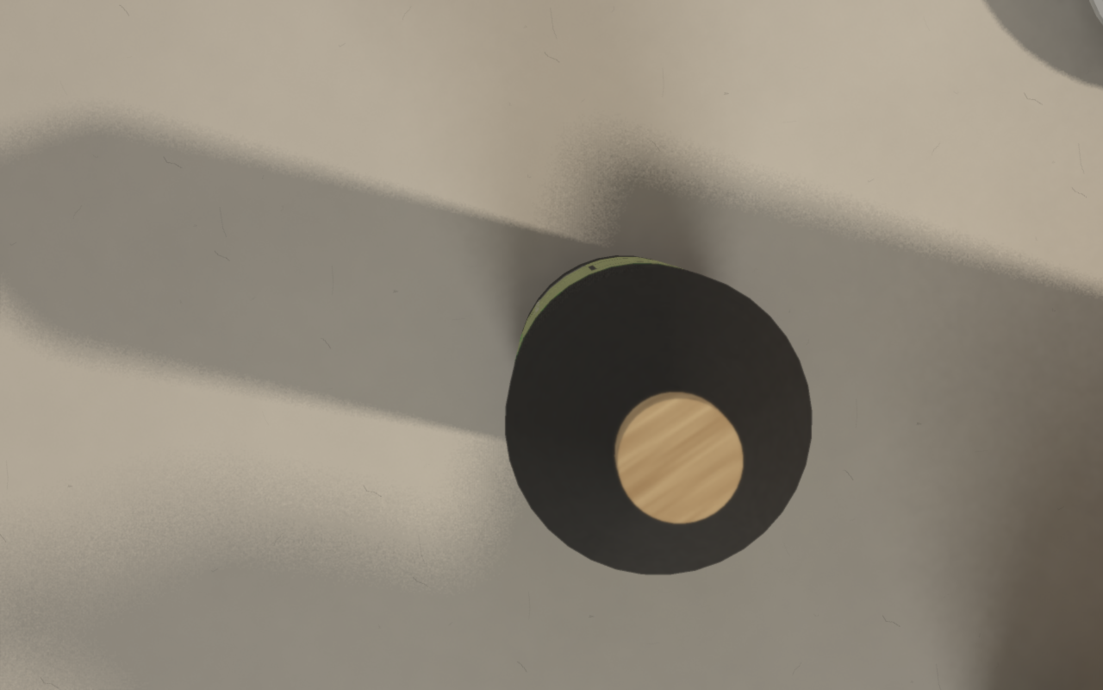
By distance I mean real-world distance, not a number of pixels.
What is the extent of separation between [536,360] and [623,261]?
0.417 ft

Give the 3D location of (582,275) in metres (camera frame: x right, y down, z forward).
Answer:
(0.011, -0.024, 0.572)

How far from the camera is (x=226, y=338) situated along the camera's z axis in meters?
0.71

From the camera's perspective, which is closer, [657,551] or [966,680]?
[657,551]

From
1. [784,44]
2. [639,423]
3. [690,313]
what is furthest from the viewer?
[784,44]

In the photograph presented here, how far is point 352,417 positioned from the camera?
71.4cm

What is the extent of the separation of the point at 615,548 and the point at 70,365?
0.33 meters

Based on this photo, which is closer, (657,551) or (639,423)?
(639,423)

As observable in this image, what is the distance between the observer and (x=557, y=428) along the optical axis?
453mm

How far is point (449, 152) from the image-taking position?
70.6cm

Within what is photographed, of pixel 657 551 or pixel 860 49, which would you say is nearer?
pixel 657 551

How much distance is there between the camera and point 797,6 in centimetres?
70.2

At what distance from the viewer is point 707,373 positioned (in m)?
0.43

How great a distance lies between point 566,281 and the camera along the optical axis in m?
0.60

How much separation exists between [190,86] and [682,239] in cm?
21.6

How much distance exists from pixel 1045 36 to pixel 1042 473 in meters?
0.18

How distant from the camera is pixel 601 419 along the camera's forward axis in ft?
1.42

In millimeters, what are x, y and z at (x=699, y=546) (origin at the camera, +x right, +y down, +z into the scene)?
(41, 55, 463)

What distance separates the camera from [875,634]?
2.365ft

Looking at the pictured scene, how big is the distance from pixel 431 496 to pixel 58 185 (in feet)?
0.67

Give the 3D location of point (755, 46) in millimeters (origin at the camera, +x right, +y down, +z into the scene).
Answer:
(85, -125, 703)

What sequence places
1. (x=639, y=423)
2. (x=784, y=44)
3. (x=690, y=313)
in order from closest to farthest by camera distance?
(x=639, y=423) < (x=690, y=313) < (x=784, y=44)

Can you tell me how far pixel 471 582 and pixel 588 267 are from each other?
17.0 centimetres
